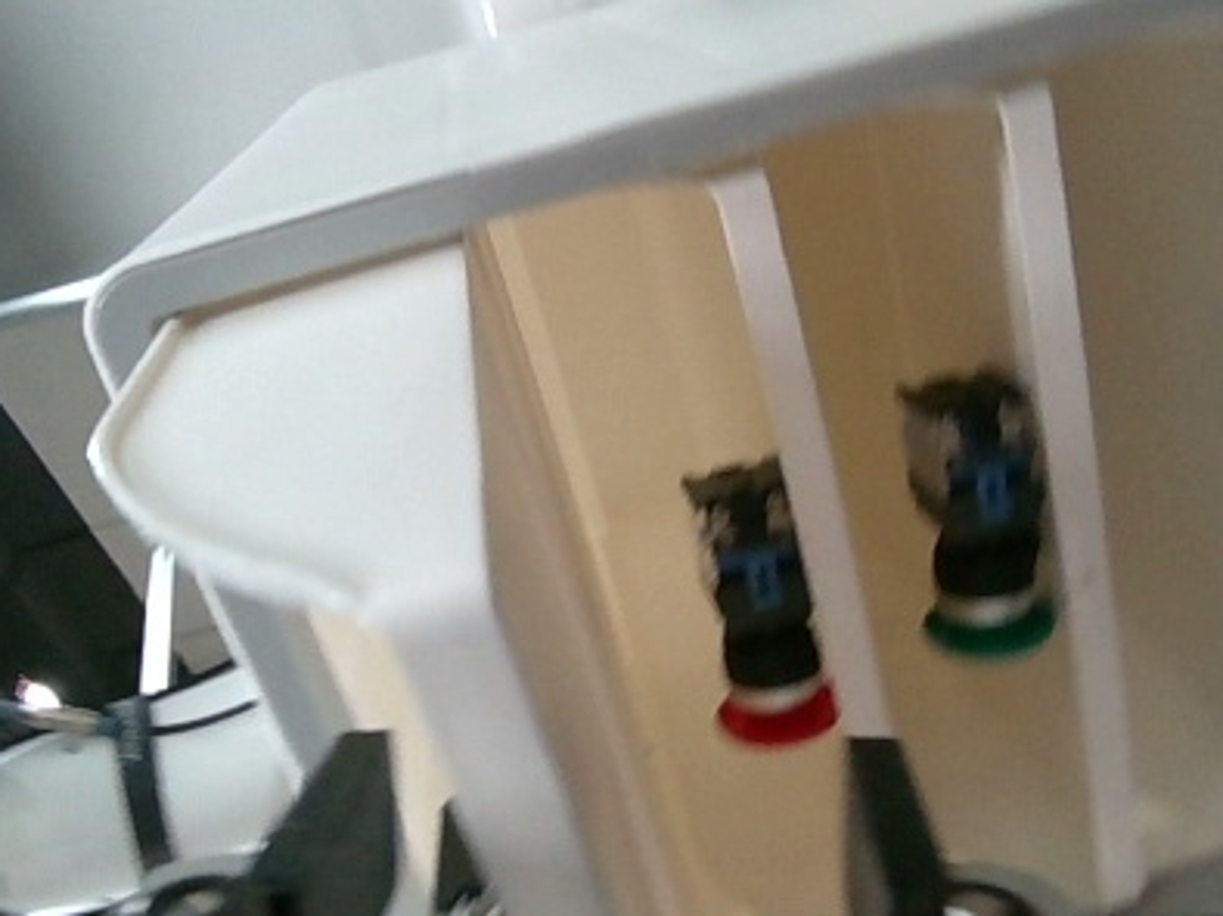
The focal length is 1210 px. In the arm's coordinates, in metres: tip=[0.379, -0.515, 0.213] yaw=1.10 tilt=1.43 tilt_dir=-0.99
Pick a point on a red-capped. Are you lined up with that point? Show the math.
Red-capped: at (774, 709)
Spot straight below the gripper: (617, 833)
Error right in the image ≈ -0.038 m (as if seen from straight overhead; perspective puts the point's pixel right of the landing spot)
Error up in the image ≈ -0.181 m (as if seen from straight overhead; perspective puts the point's pixel above the landing spot)
Image right, in the arm's axes = (cos(yaw), sin(yaw)) = (cos(1.10), sin(1.10)) = (0.454, 0.891)
Image up, in the arm's axes = (-sin(yaw), cos(yaw)) = (-0.891, 0.454)
Move = error right * image right + error up * image up = -0.038 * (0.454, 0.891) + (-0.181) * (-0.891, 0.454) = (0.144, -0.116) m
New position = tip + move = (0.379, -0.515) + (0.144, -0.116) = (0.523, -0.631) m
Length of the move = sqrt(0.144^2 + (-0.116)^2) = 0.185 m
Lined up (within 0.02 m)? 0.185 >= 0.02, so no
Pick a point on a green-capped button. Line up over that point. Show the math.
Green-capped button: at (991, 622)
Spot straight below the gripper: (617, 833)
Error right in the image ≈ -0.041 m (as if seen from straight overhead; perspective puts the point's pixel right of the landing spot)
Error up in the image ≈ -0.166 m (as if seen from straight overhead; perspective puts the point's pixel above the landing spot)
Image right, in the arm's axes = (cos(yaw), sin(yaw)) = (cos(1.10), sin(1.10)) = (0.454, 0.891)
Image up, in the arm's axes = (-sin(yaw), cos(yaw)) = (-0.891, 0.454)
Move = error right * image right + error up * image up = -0.041 * (0.454, 0.891) + (-0.166) * (-0.891, 0.454) = (0.129, -0.112) m
New position = tip + move = (0.379, -0.515) + (0.129, -0.112) = (0.508, -0.627) m
Length of the move = sqrt(0.129^2 + (-0.112)^2) = 0.171 m
Lined up before moving (within 0.02 m)? 0.171 >= 0.02, so no
